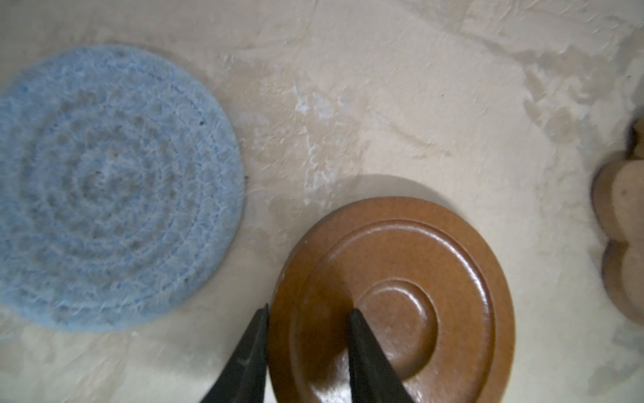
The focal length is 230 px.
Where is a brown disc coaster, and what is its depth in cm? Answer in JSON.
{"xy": [392, 256], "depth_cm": 9.6}
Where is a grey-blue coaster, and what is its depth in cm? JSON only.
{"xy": [121, 174], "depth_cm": 9.0}
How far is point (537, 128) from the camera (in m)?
0.117
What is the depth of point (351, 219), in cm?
9.3
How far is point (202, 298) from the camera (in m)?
0.097
